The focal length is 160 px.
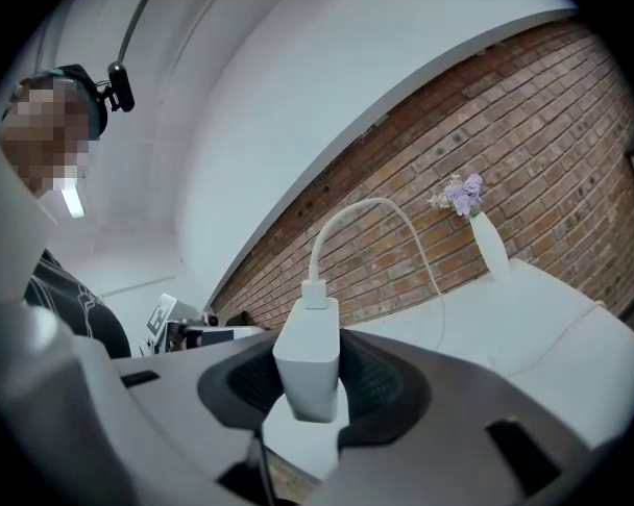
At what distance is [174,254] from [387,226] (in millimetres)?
3238

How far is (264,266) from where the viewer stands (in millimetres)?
1093

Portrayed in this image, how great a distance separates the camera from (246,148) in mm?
770

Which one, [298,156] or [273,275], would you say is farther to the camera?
[273,275]

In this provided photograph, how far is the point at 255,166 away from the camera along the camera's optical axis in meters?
0.748

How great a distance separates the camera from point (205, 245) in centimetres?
136.5

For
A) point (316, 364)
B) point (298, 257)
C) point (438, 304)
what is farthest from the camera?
point (298, 257)

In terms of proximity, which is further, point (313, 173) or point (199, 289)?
point (199, 289)

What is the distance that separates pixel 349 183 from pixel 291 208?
0.356m

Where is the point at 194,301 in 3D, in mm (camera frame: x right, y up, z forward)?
(-2010, -798, 2143)

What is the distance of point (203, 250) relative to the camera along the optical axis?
4.680ft

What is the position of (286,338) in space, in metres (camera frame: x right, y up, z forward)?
(-0.017, -0.048, 0.081)

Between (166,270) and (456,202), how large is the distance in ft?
11.161

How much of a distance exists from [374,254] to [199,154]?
1827 mm

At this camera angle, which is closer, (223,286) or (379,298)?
(379,298)

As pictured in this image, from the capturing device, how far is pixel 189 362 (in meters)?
0.046

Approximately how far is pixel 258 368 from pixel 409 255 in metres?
0.628

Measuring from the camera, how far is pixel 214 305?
2.051m

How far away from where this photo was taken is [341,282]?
29.66 inches

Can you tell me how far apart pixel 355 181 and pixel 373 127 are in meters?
0.246

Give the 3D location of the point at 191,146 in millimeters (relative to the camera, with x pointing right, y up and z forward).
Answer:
(-1521, 1310, 1393)

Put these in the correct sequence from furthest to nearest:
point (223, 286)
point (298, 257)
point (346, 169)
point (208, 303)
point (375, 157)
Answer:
point (208, 303), point (223, 286), point (298, 257), point (346, 169), point (375, 157)

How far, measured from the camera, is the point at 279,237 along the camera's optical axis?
0.947 metres
